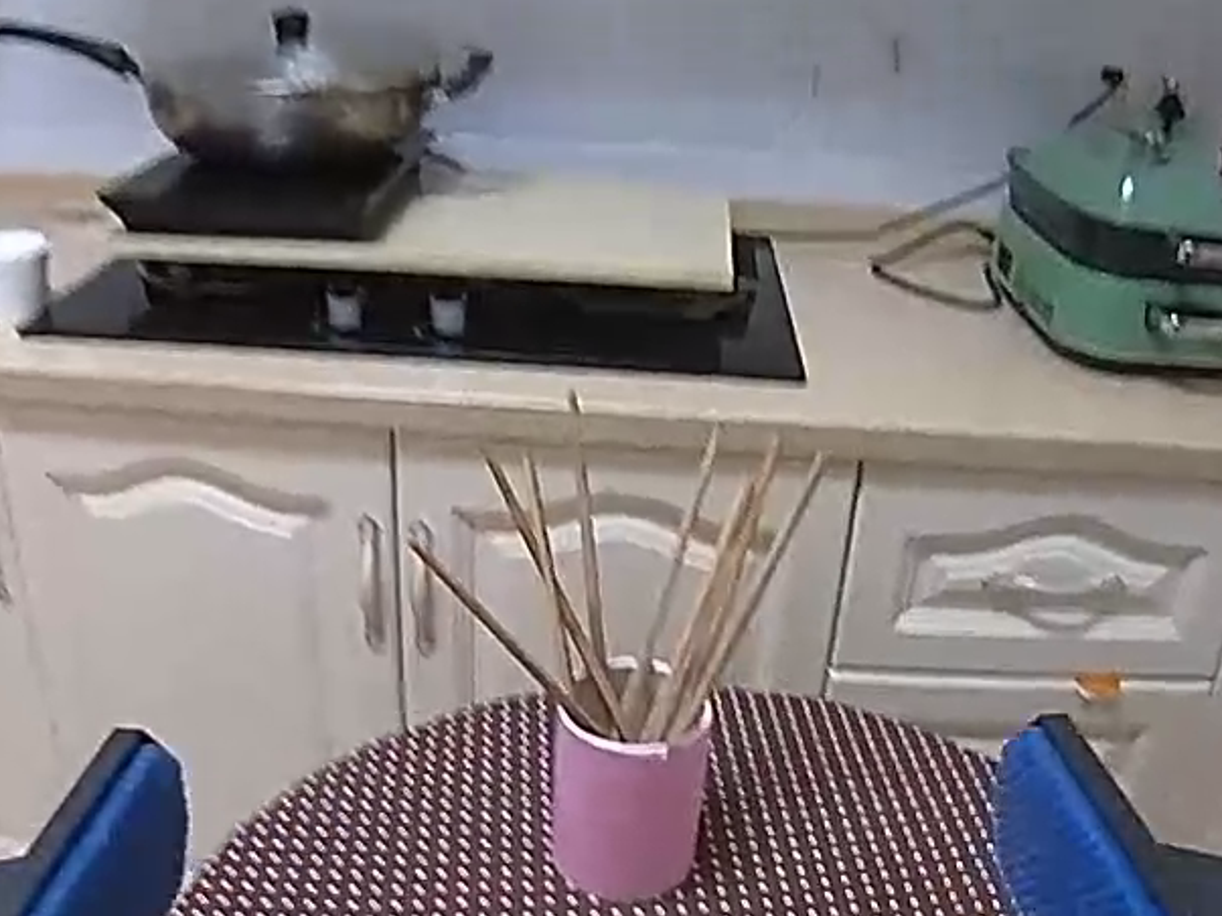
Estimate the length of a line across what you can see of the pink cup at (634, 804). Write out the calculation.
Actual span ≈ 7.8 cm
Edge pixels: (550, 804), (702, 804)
Apparent span = 702 - 550 = 152 px
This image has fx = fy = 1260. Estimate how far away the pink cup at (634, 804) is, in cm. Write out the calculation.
Distance from the camera = focal length * actual span / apparent span = 1260 * 7.8 / 152 = 64.7 cm
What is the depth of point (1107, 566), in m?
1.063
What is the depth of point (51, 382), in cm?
105.5
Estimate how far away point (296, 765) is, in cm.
121.9
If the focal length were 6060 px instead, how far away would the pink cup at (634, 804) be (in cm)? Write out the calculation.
Distance from the camera = focal length * actual span / apparent span = 6060 * 7.8 / 152 = 311.0 cm
